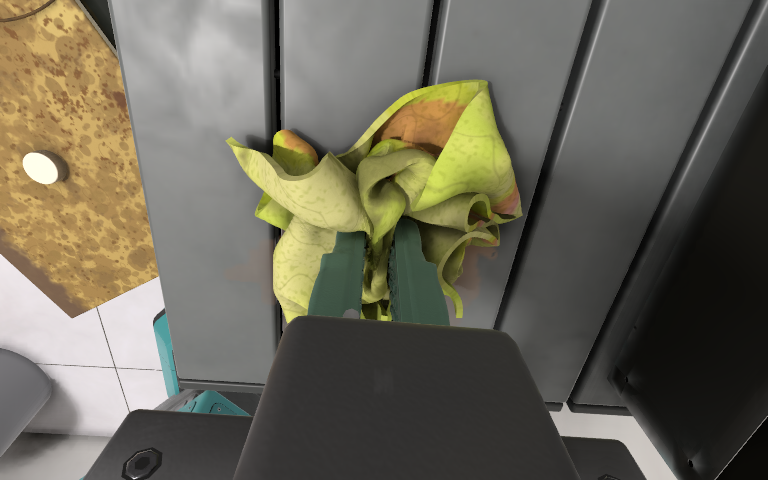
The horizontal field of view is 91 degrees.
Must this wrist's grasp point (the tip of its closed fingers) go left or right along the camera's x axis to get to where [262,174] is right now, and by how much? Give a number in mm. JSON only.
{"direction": "left", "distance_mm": 42}

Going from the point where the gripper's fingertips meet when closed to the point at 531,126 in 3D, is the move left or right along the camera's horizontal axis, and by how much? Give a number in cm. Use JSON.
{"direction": "right", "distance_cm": 6.5}

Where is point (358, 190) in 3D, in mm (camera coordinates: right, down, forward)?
(-10, -19, 147)

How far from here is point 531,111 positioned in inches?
6.16

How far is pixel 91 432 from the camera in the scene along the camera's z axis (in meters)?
0.966

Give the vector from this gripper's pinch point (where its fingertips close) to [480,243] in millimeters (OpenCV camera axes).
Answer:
(47, 4, 5)

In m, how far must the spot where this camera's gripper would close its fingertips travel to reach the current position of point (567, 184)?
0.089

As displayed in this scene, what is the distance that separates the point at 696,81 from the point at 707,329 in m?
0.105

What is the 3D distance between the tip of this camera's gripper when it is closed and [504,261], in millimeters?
68

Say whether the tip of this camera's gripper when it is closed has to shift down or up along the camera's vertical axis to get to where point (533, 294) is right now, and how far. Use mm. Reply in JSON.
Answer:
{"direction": "down", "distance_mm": 32}

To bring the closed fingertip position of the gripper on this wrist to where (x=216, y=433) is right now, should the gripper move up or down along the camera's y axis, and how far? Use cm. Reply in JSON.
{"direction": "down", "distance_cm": 3.2}

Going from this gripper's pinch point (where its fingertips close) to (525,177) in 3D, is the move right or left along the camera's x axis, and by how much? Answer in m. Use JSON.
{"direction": "right", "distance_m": 0.066}

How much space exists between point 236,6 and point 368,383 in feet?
0.492

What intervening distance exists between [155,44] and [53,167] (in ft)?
1.073

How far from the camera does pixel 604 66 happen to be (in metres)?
0.149

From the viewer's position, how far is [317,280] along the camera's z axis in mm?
114

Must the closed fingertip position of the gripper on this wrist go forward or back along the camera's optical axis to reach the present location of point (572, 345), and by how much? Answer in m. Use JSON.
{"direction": "forward", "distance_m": 0.046}

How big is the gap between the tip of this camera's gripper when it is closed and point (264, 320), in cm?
8.4

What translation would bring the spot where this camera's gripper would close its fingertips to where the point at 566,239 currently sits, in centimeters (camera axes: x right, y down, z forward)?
(9.2, 0.3, 1.5)

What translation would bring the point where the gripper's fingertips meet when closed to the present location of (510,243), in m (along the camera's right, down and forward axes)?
(0.065, 0.005, 0.016)
